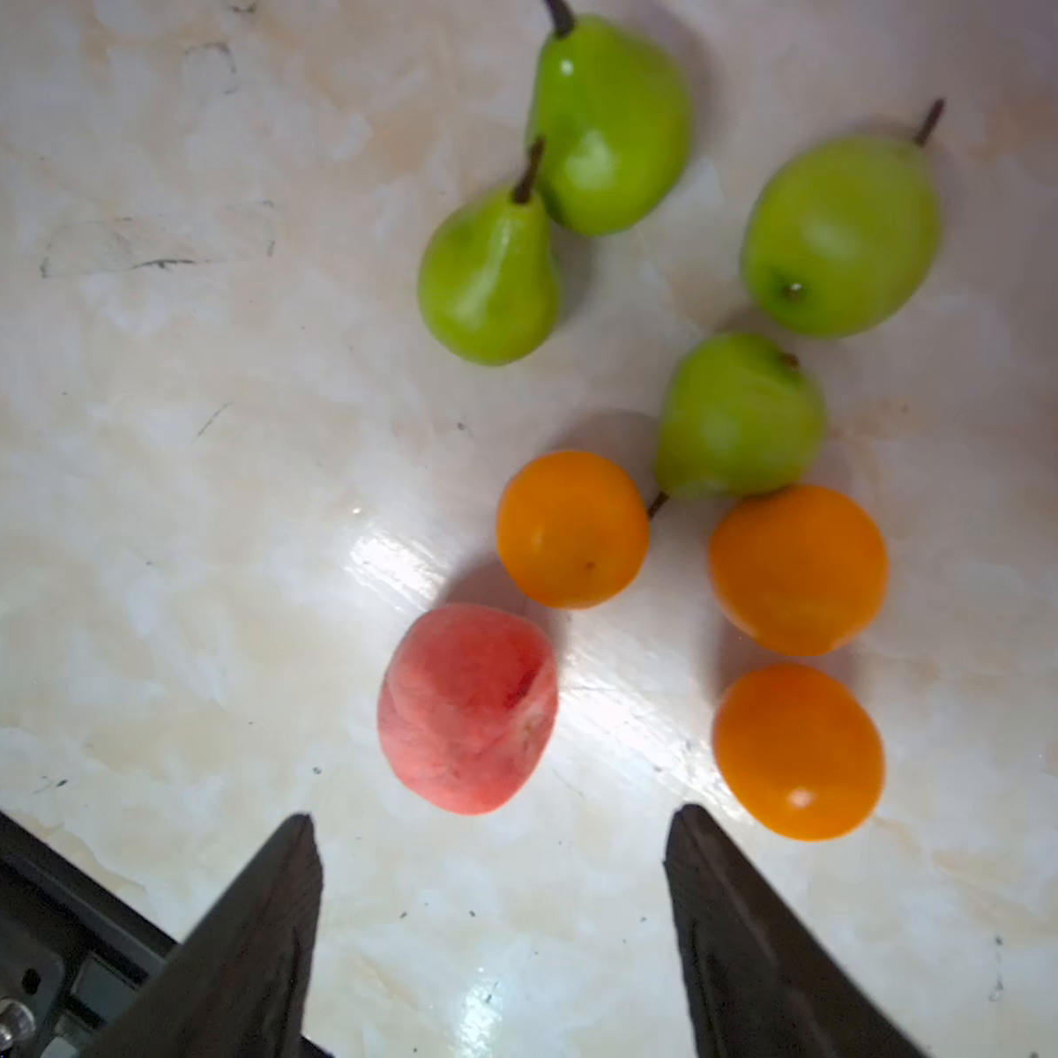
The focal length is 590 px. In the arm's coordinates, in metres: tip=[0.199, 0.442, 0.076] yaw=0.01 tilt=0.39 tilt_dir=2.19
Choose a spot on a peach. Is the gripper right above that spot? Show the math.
Peach: pixel (466, 711)
Going straight down, the gripper lands at: (520, 742)
Offset right in the picture ≈ -0.010 m
Offset up in the picture ≈ 0.007 m
Picture right, in the arm's axes = (cos(yaw), sin(yaw)) = (cos(0.01), sin(0.01)) = (1.000, 0.010)
Picture up, in the arm's axes = (-sin(yaw), cos(yaw)) = (-0.010, 1.000)
Move = offset right × picture right + offset up × picture up = -0.010 × (1.000, 0.010) + 0.007 × (-0.010, 1.000) = (-0.010, 0.007) m
Target = tip + move = (0.199, 0.442) + (-0.010, 0.007) = (0.189, 0.449) m
Length of the move = √((-0.010)² + 0.007²) = 0.012 m
Lined up (within 0.02 m)? 0.012 < 0.02, so yes
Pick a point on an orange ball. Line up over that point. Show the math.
Orange ball: pixel (572, 509)
Going straight down, the gripper lands at: (520, 742)
Offset right in the picture ≈ 0.009 m
Offset up in the picture ≈ 0.046 m
Picture right, in the arm's axes = (cos(yaw), sin(yaw)) = (cos(0.01), sin(0.01)) = (1.000, 0.010)
Picture up, in the arm's axes = (-sin(yaw), cos(yaw)) = (-0.010, 1.000)
Move = offset right × picture right + offset up × picture up = 0.009 × (1.000, 0.010) + 0.046 × (-0.010, 1.000) = (0.009, 0.046) m
Target = tip + move = (0.199, 0.442) + (0.009, 0.046) = (0.208, 0.488) m
Length of the move = √(0.009² + 0.046²) = 0.047 m
Already lined up (within 0.02 m)? 0.047 ≥ 0.02, so no
